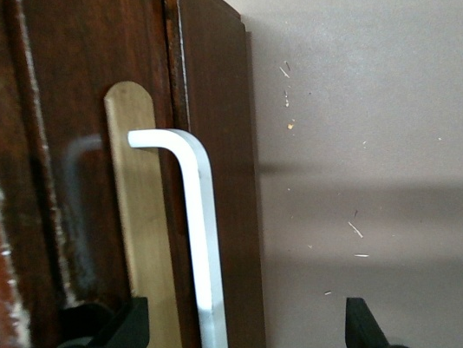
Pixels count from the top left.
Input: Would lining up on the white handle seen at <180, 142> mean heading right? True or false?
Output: False.
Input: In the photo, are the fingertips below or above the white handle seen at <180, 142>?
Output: Below.
